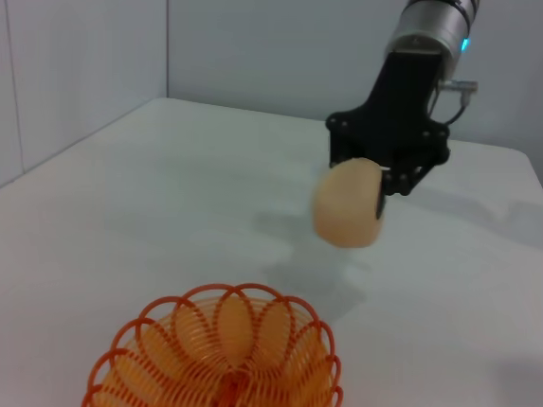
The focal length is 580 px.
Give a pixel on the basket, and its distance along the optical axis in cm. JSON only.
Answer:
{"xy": [216, 362], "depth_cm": 37.0}

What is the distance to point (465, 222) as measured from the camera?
0.644 metres

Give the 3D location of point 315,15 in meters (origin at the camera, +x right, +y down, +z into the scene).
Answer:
(0.065, -0.280, 0.861)

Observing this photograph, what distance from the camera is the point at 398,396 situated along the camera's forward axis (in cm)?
39.4

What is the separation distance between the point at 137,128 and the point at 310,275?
41.0 centimetres

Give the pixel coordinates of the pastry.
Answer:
(348, 203)

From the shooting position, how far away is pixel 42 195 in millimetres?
602

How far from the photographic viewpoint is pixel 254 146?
79.3cm

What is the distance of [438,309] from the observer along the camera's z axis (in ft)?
1.602

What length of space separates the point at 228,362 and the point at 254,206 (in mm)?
275

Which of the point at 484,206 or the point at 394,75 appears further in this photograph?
the point at 484,206

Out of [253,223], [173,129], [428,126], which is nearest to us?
[428,126]

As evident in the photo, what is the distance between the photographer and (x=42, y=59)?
0.626 metres

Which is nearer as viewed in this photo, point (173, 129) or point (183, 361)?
point (183, 361)

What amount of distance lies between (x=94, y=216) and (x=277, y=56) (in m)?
0.447

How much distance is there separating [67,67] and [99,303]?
0.344 m

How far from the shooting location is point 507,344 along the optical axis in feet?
1.503

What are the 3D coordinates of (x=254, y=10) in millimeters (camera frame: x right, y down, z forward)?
(-26, -293, 876)

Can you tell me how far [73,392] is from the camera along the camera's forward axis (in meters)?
0.368
